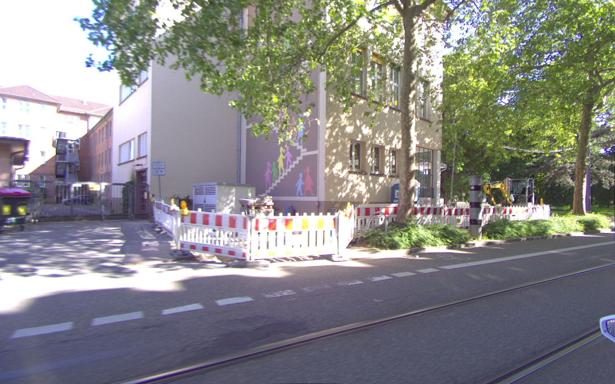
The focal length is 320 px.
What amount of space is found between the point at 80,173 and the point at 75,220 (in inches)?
2523

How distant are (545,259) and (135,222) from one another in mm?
15381

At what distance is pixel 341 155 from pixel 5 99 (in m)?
68.8

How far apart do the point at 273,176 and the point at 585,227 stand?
1569cm

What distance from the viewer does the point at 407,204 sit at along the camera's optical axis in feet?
32.0

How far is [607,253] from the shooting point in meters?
8.82

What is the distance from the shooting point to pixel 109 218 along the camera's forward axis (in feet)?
50.7

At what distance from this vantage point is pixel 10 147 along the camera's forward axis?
14.1m

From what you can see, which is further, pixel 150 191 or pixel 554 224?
pixel 150 191

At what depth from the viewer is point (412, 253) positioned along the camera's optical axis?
8839 millimetres

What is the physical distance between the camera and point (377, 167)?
17786 mm

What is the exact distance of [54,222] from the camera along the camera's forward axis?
13654mm

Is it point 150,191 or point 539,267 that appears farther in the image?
point 150,191

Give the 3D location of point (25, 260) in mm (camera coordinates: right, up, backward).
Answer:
(-6103, -1358, -6760)

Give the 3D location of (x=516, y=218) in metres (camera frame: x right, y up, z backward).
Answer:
(8.74, -1.00, -13.34)

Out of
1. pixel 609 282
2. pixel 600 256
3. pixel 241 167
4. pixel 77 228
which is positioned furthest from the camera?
pixel 241 167

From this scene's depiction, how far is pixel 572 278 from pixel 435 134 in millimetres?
17069

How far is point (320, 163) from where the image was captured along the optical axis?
14505 millimetres

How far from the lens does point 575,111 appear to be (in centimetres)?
1877

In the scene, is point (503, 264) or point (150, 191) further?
point (150, 191)

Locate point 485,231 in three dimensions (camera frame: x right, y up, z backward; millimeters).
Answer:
(6768, -1385, -12131)

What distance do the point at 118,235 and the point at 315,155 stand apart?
846 centimetres

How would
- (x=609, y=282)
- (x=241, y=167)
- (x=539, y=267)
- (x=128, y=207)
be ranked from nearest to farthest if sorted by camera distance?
(x=609, y=282)
(x=539, y=267)
(x=128, y=207)
(x=241, y=167)
